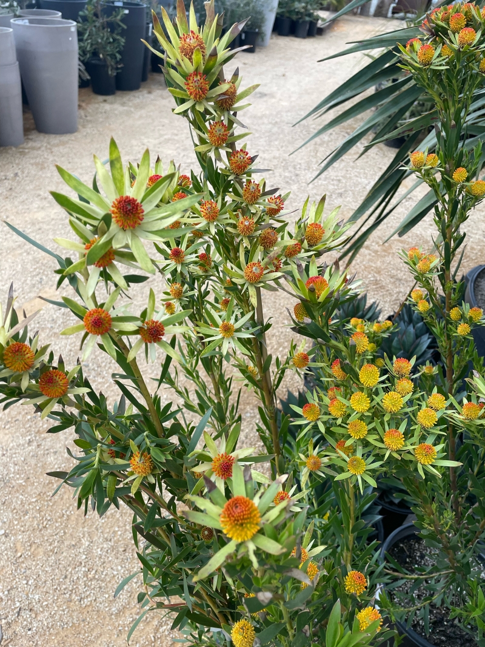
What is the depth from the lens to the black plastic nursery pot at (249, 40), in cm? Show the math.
Opposite edges: (250, 30), (250, 52)
Physical size across the line of sight ≈ 25.9 cm
Size in pixels = 52 - 30 = 22 px
Focal length ≈ 500 px
Distance from the camera = focal length × physical size / size in pixels = 500 × 25.9 / 22 = 588.6 cm
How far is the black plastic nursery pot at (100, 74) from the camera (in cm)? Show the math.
Opposite edges: (96, 57), (107, 95)
Physical size across the line of sight ≈ 32.0 cm
Size in pixels = √((107 - 96)² + (95 - 57)²) = 40 px
Distance from the camera = focal length × physical size / size in pixels = 500 × 32.0 / 40 = 400.0 cm
